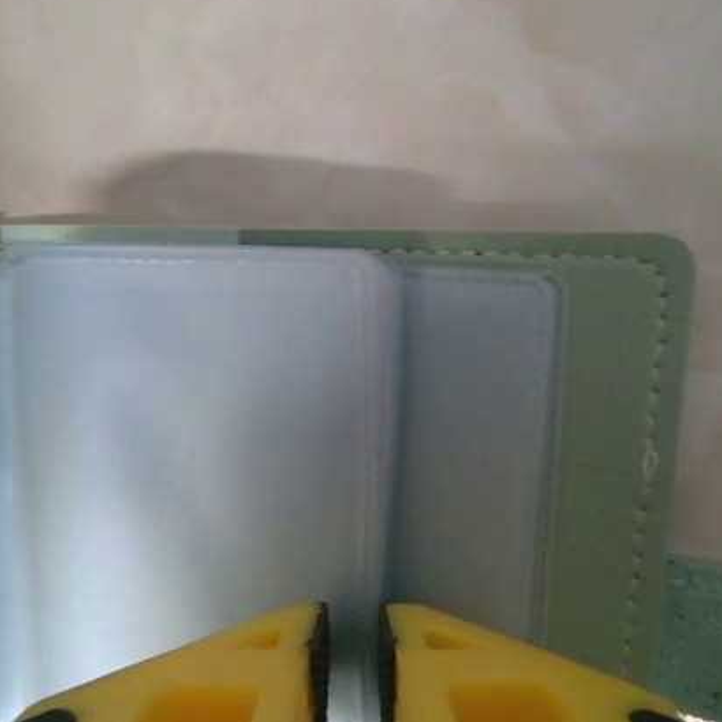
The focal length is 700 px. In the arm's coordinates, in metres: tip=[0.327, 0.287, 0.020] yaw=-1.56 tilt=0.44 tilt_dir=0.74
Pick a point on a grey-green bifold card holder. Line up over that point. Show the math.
Grey-green bifold card holder: pixel (152, 437)
Spot straight below the gripper: (356, 635)
Error right in the image ≈ -0.030 m
Error up in the image ≈ 0.025 m
Image right, in the arm's axes = (cos(yaw), sin(yaw)) = (cos(-1.56), sin(-1.56)) = (0.011, -1.000)
Image up, in the arm's axes = (-sin(yaw), cos(yaw)) = (1.000, 0.011)
Move = error right · image right + error up · image up = -0.030 · (0.011, -1.000) + 0.025 · (1.000, 0.011) = (0.025, 0.030) m
Target = tip + move = (0.327, 0.287) + (0.025, 0.030) = (0.352, 0.317) m
Length of the move = √(0.025² + 0.030²) = 0.039 m
Lined up to begin with (within 0.02 m)? 0.039 ≥ 0.02, so no
